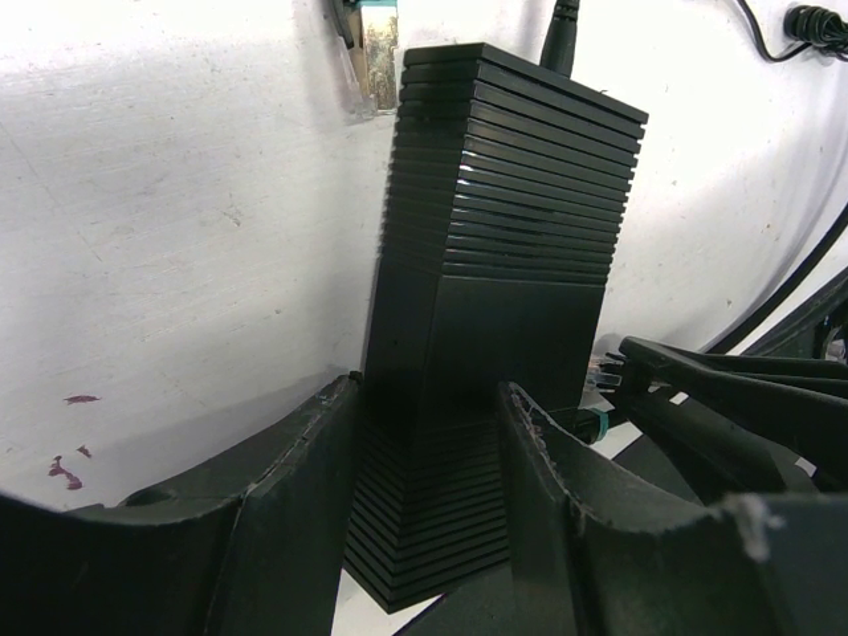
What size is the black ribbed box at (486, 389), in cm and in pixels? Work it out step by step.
True span ≈ 13.7 cm
Endpoints: (463, 578), (528, 63)
Span in the image = √((528 − 463)² + (578 − 63)²) = 519 px
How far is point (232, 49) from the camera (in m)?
0.11
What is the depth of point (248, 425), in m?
0.14
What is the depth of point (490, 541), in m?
0.17
